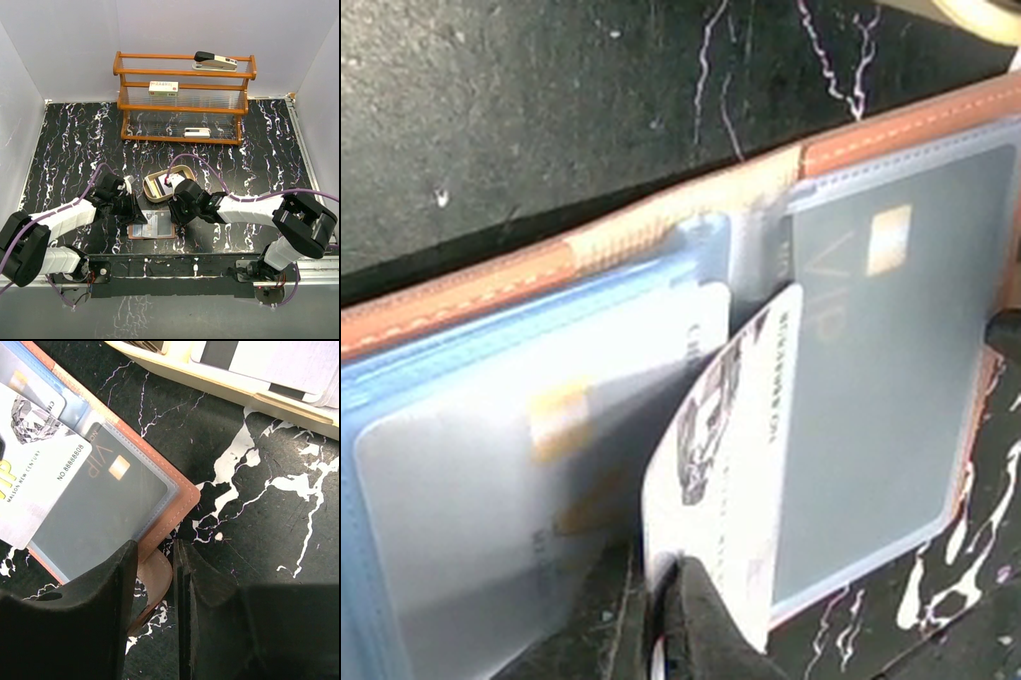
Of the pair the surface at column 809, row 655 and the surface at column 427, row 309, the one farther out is the surface at column 809, row 655.
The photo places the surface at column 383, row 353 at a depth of 113 millimeters.
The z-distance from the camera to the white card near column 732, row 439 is 155 millimeters.
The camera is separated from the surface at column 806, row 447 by 176 millimeters.
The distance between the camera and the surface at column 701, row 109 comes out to 136 millimeters.
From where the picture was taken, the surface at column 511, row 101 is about 117 millimeters away.
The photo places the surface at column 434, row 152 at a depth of 114 millimeters.
